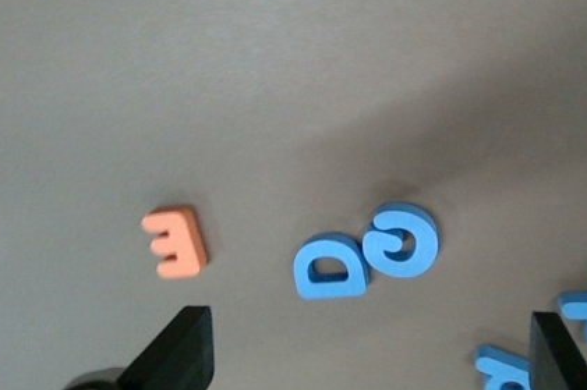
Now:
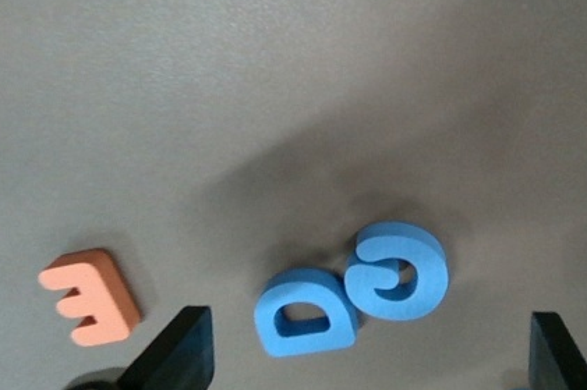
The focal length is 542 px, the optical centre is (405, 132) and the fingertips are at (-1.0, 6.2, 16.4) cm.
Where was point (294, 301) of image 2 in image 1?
[324, 255]
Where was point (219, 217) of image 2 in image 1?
[276, 188]
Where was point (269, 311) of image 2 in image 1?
[305, 262]
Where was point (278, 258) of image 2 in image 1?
[315, 222]
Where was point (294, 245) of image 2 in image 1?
[329, 213]
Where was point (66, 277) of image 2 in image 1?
[161, 223]
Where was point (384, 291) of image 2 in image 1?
[390, 253]
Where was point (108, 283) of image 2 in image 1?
[189, 230]
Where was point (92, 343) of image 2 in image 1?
[171, 276]
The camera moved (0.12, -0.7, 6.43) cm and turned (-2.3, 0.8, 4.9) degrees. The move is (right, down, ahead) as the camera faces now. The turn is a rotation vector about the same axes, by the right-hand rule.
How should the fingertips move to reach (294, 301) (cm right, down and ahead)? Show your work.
In image 1: (324, 255)
Lens distortion: small
With the camera's turn undone = (324, 255) rotated by (2.3, -0.8, -4.9) degrees = (327, 239)
Shift in y = 239 − 301 = -62 px
Pixels from centre = 239 − 132 = 107 px
Depth = (focal length × move down − pixels from centre × move ahead) ÷ shift = (542 × (-0.7) − 107 × 6.43) ÷ (-62) = (-379.4 − 688.01) ÷ (-62) = -1067.41 ÷ (-62) = 17.2 cm
Right of the camera = (x − centre x) × depth ÷ focal length = (294 − 405) × 17.2 ÷ 542 = -3.5 cm
Down from the camera = (y − centre y) × depth ÷ focal length = (301 − 132) × 17.2 ÷ 542 = 5.4 cm
Offset = (right, down, depth) − fingertips = (-3.5, 5.4, 17.2) − (-1.0, 6.2, 16.4) = (-2.5, -0.8, 0.8) cm
Between the fingers? maybe
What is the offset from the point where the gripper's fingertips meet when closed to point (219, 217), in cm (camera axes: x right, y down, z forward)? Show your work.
In image 1: (276, 188)
Lens distortion: small
With the camera's turn undone = (276, 188) rotated by (2.3, -0.8, -4.9) degrees = (273, 177)
Shift in x = 273 − 219 = 54 px
Pixels from centre = 273 − 405 = -132 px
Depth = (focal length × move right − pixels from centre × move ahead) ÷ shift = (542 × 0.12 − (-132) × 6.43) ÷ 54 = (65.04 − (-848.76)) ÷ 54 = 913.8 ÷ 54 = 16.9 cm
Right of the camera = (x − centre x) × depth ÷ focal length = (219 − 405) × 16.9 ÷ 542 = -5.8 cm
Down from the camera = (y − centre y) × depth ÷ focal length = (217 − 132) × 16.9 ÷ 542 = 2.7 cm
Offset = (right, down, depth) − fingertips = (-5.8, 2.7, 16.9) − (-1.0, 6.2, 16.4) = (-4.8, -3.5, 0.5) cm
Between the fingers? no
